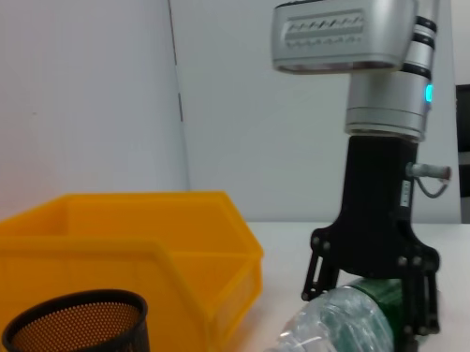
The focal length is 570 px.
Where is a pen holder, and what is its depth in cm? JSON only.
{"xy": [77, 325], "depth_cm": 36.4}
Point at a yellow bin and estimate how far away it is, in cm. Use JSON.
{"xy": [124, 250], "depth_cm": 42.6}
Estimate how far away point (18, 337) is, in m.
0.332
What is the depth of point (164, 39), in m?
0.809
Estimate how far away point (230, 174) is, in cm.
83.6
